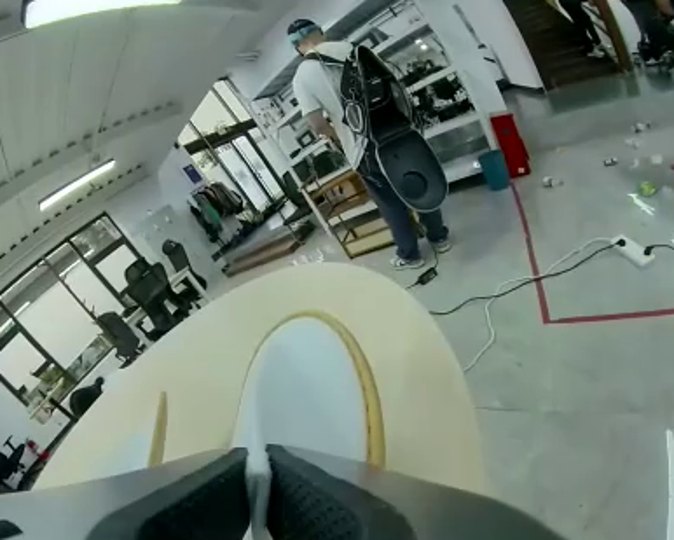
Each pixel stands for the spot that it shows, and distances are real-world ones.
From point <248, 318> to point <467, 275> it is 1.34 m.
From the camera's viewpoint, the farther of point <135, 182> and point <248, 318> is point <135, 182>.
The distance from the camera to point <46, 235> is 2.74 m.
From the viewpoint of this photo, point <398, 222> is 1.75 m away.
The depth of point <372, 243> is 2.40 m.
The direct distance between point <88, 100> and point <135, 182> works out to 2.86 m.
